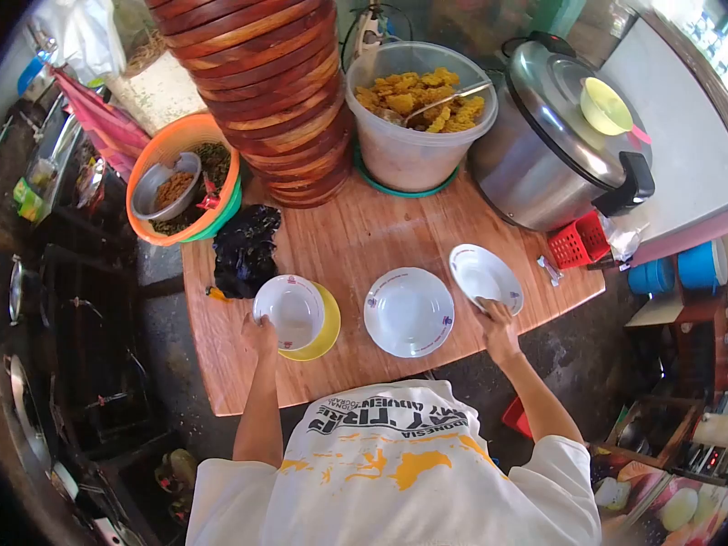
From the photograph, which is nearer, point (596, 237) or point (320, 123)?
point (320, 123)

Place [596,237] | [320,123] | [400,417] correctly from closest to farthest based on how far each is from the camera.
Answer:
[400,417] < [320,123] < [596,237]

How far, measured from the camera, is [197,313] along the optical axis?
2.124ft

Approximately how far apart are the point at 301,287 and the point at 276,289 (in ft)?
0.187

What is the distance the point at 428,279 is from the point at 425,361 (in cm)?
19.1

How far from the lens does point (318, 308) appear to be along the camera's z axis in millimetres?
596

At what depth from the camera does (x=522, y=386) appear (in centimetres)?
40.7

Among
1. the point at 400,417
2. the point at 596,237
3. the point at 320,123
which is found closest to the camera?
the point at 400,417

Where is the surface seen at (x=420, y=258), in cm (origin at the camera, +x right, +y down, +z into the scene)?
(13.6, -3.5, 66.6)

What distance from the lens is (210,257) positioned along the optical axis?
26.63 inches

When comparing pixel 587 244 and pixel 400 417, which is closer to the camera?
pixel 400 417

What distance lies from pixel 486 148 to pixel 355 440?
2.057ft

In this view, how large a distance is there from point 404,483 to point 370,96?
0.643 metres

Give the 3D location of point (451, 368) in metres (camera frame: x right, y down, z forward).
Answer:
(0.441, 0.492, 1.328)

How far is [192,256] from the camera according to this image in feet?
2.224

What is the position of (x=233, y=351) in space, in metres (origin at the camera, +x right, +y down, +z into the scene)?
(-0.330, 0.198, 0.630)

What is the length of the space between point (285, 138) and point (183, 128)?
1.622ft

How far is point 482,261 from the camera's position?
604 mm

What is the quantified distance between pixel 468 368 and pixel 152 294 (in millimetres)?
2045

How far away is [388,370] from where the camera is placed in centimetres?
61.5

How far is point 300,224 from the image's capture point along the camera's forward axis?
0.688 metres

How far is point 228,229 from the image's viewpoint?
0.622 m

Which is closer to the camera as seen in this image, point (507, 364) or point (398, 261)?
point (507, 364)
